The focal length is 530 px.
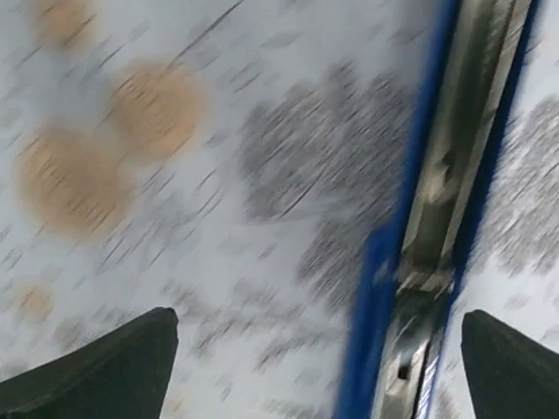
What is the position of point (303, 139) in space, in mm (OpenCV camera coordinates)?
(8, -22, 169)

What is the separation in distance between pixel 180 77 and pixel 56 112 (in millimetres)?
44

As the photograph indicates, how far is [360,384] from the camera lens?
0.19 meters

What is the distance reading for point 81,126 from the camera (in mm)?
181

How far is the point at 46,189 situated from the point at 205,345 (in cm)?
7.9

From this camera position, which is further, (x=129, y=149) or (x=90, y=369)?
(x=129, y=149)

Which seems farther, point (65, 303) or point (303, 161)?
point (65, 303)

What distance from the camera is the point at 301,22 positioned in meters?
0.16

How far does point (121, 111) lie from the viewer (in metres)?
0.18

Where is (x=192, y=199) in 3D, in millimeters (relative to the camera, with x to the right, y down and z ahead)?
(-29, -3, 182)

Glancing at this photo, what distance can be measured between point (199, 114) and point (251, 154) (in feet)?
0.07

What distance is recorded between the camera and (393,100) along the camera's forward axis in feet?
0.53

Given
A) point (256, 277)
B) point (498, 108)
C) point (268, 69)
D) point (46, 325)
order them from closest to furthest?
point (498, 108) → point (268, 69) → point (256, 277) → point (46, 325)

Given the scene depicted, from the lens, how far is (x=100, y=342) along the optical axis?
0.12 metres

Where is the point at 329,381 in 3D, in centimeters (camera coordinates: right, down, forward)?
(1.9, 6.6, 19.7)

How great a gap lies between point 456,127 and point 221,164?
0.08m

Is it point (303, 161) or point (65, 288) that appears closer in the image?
point (303, 161)

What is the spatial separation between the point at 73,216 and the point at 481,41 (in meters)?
0.14

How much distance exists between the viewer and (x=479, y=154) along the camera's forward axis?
133 mm

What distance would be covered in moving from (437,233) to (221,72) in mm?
82

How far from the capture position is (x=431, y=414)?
0.636 ft

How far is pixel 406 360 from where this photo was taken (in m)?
0.15

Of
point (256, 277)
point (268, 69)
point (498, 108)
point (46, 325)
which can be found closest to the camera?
point (498, 108)
